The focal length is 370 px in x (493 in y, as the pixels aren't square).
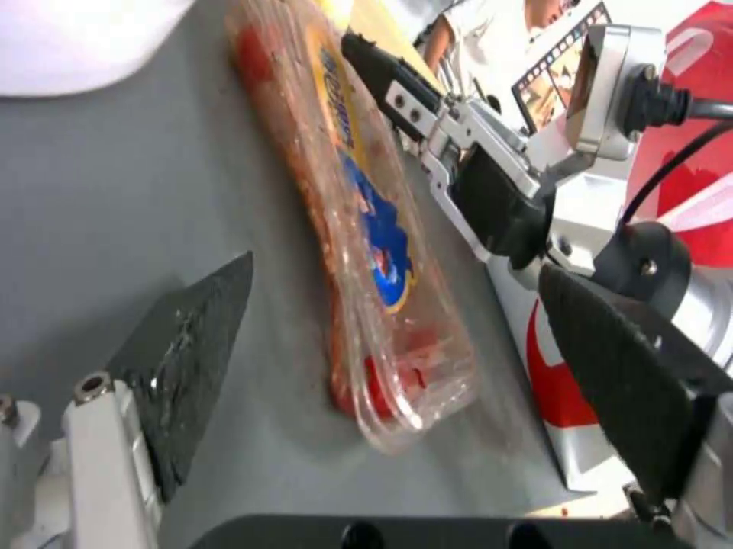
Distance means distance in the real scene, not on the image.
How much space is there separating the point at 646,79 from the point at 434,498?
0.173m

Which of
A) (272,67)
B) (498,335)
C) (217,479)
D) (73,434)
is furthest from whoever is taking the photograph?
(498,335)

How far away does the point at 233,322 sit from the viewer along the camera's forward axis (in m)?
0.113

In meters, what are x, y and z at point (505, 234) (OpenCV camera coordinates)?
(0.071, -0.016, 0.189)

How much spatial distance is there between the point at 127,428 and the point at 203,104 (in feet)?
0.413

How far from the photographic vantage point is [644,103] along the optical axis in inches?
6.48

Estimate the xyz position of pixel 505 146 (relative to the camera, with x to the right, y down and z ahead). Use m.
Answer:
(0.070, -0.049, 0.186)

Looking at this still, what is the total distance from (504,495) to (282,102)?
217mm

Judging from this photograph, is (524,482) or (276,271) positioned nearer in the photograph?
(276,271)

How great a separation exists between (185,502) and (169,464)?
0.024 metres

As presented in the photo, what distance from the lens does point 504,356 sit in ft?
1.123

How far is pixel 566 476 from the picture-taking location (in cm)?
32.0

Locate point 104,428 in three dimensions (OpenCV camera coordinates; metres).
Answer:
(-0.046, 0.020, 0.065)

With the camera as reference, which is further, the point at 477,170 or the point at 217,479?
the point at 477,170

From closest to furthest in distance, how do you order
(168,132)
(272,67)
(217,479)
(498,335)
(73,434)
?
(73,434) < (217,479) < (168,132) < (272,67) < (498,335)

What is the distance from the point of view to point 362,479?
0.149 meters

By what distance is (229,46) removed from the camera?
19.7 centimetres

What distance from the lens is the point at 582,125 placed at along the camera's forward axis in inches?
7.02

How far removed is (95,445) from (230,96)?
149 mm

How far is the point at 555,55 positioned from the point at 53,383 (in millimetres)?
1598

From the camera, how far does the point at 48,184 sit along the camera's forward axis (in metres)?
0.100

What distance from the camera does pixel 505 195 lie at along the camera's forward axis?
0.602ft

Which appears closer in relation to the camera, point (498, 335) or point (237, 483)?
point (237, 483)
